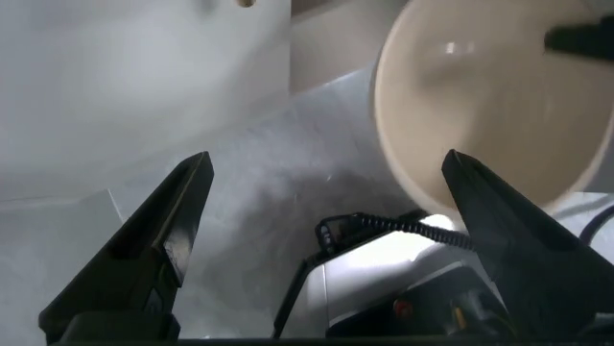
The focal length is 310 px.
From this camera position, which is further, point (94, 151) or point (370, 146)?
point (370, 146)

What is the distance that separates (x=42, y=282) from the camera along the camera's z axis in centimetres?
46.9

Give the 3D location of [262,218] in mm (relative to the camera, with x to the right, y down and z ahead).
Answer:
(-100, 97, 723)

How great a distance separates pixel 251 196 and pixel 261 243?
0.364 ft

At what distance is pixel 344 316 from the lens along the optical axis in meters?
0.506

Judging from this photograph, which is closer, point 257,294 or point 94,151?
point 94,151

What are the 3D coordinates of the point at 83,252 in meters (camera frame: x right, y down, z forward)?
(-0.404, 0.138, 0.564)

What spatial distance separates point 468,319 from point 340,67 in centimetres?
50.1

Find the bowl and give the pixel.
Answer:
[489, 96]

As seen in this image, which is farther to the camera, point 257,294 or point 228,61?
point 257,294

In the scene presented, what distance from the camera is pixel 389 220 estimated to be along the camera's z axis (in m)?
0.493

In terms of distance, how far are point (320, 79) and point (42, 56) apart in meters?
0.501

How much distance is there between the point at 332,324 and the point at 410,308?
130 mm

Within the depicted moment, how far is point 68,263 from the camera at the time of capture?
525 mm

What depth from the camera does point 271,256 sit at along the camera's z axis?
0.725 meters

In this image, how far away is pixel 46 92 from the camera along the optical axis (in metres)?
0.186

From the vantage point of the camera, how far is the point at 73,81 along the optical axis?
18.8 cm

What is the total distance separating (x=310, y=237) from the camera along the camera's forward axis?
0.728 metres
